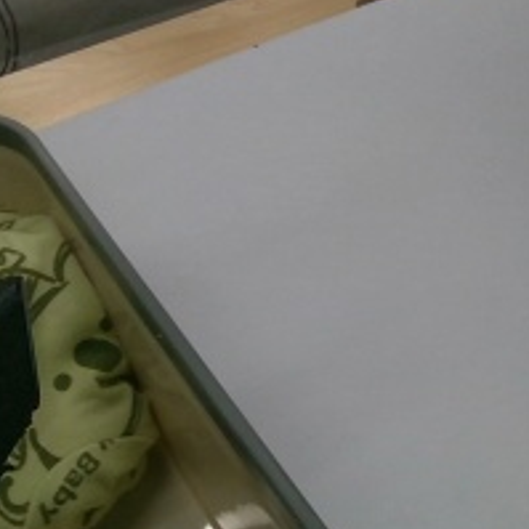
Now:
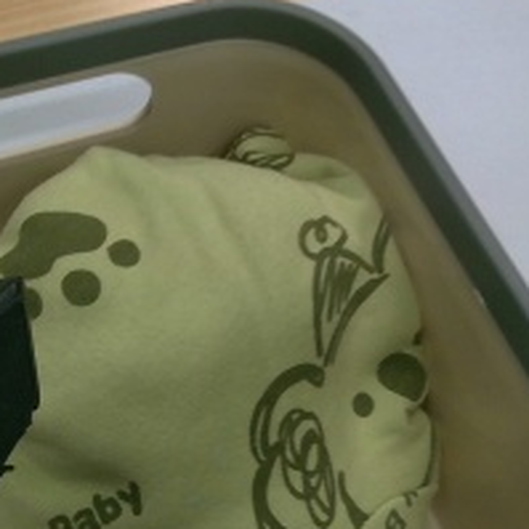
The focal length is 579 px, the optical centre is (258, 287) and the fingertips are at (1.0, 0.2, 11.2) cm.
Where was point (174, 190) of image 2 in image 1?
out of view
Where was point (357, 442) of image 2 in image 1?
[56, 409]
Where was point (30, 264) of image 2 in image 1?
out of view
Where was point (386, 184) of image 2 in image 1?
[61, 219]
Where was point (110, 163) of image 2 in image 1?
out of view
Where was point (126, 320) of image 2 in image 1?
out of view
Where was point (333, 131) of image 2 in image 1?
[35, 195]
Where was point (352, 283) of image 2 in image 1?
[33, 291]
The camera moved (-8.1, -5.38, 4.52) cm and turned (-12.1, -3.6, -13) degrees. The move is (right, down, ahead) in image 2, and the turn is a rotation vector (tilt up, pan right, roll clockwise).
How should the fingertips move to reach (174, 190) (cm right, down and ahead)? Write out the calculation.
In image 1: out of view, so can't triangulate
Depth by eye ≈ 13.9 cm
Right of the camera = (x - centre x) * depth / focal length = (174 - 258) * 13.9 / 579 = -2.0 cm
Down from the camera = (y - centre y) * depth / focal length = (190 - 287) * 13.9 / 579 = -2.3 cm
Offset = (right, down, depth) - fingertips = (-2.0, -2.3, 13.9) - (1.0, 0.2, 11.2) = (-3.0, -2.5, 2.7) cm
Between the fingers? no
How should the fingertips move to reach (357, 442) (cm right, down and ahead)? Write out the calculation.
In image 1: (56, 409)
Lens distortion: small
With the camera's turn undone = (56, 409) rotated by (12.1, 3.6, 13) degrees = (90, 242)
Parallax in x = 90 - 357 = -267 px
Pixels from centre = 90 - 258 = -168 px
Depth = (focal length * move right - pixels from centre * move ahead) / parallax = (579 * (-8.1) - (-168) * 4.52) / (-267) = (-4689.9 - (-759.36)) / (-267) = -3930.54 / (-267) = 14.7 cm
Right of the camera = (x - centre x) * depth / focal length = (357 - 258) * 14.7 / 579 = 2.5 cm
Down from the camera = (y - centre y) * depth / focal length = (442 - 287) * 14.7 / 579 = 3.9 cm
Offset = (right, down, depth) - fingertips = (2.5, 3.9, 14.7) - (1.0, 0.2, 11.2) = (1.5, 3.7, 3.5) cm
Between the fingers? no
